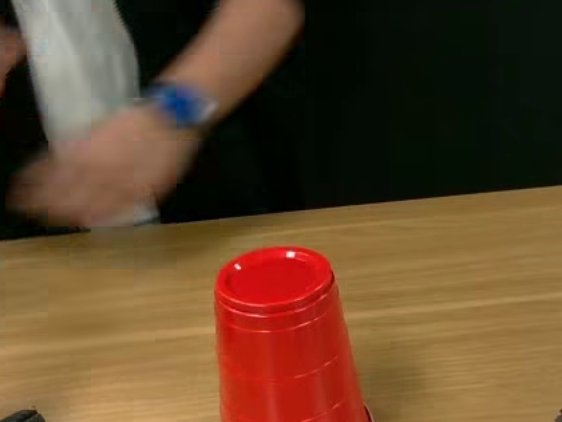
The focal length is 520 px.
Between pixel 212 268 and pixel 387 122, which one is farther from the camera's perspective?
pixel 387 122

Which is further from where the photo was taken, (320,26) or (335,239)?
(320,26)

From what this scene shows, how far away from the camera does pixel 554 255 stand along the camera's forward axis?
47.1cm

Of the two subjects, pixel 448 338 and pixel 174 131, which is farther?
pixel 174 131

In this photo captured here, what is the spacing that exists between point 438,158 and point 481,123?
0.091m

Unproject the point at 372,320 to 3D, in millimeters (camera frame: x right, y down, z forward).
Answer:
(74, 89, 412)

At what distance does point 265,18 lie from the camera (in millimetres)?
565

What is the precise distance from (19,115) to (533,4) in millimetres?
761

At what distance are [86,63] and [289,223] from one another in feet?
0.911

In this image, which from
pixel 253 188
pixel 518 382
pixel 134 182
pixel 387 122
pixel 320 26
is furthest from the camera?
pixel 387 122

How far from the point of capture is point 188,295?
0.483 metres

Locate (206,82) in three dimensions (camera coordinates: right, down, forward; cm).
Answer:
(-7.2, -12.4, 51.8)

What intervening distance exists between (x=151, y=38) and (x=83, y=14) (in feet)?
0.265

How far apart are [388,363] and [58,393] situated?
9.52 inches

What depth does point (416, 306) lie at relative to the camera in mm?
423

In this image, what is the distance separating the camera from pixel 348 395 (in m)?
0.274

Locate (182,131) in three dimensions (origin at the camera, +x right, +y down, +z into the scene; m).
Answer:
(-0.091, -0.073, 0.496)

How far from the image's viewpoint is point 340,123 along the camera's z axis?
85.5 cm

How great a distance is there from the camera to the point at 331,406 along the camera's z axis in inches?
10.44

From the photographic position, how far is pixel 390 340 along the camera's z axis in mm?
385

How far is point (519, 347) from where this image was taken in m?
0.360

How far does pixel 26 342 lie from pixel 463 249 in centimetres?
40.9

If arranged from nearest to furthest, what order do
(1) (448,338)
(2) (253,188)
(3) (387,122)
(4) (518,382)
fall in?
(4) (518,382) → (1) (448,338) → (2) (253,188) → (3) (387,122)
